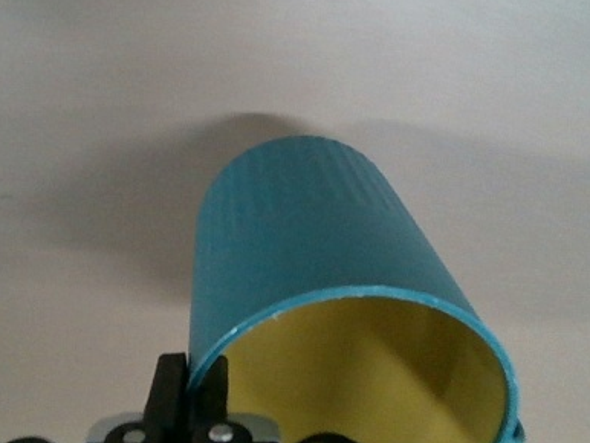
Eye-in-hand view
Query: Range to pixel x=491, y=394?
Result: 16.3 centimetres.
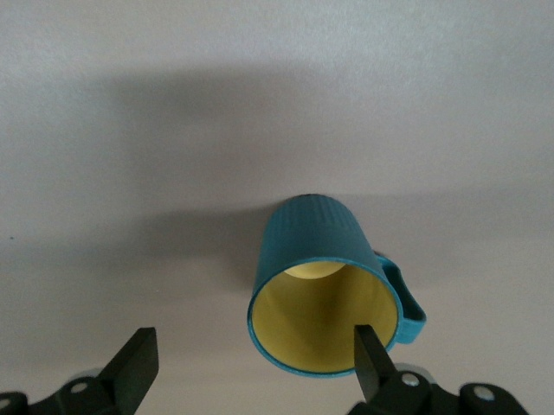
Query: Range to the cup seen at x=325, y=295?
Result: 26.1 centimetres.
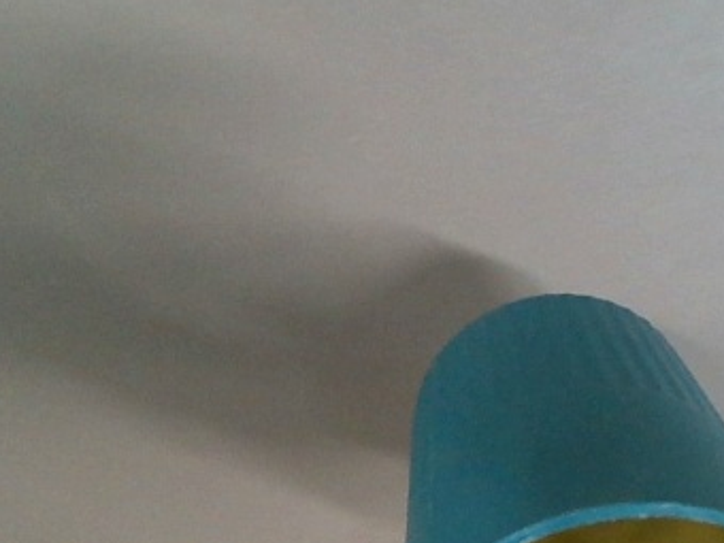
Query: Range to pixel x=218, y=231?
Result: 29.8 centimetres.
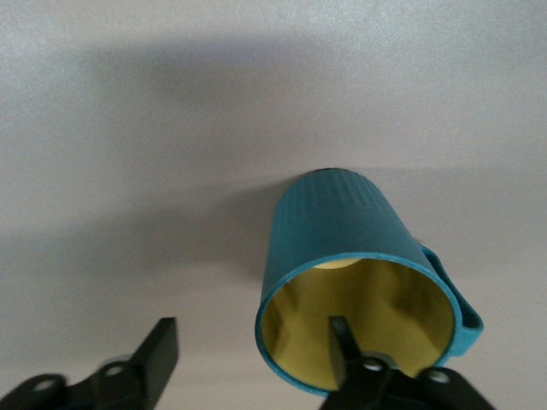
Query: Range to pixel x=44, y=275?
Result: 25.4 centimetres.
